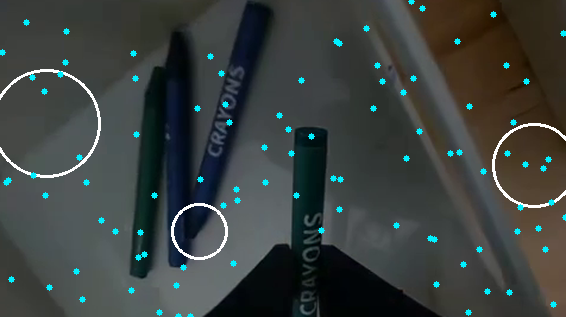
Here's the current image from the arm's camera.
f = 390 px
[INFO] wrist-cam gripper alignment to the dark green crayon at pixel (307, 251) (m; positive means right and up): (0.00, 0.01)
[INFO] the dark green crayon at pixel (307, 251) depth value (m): 0.10
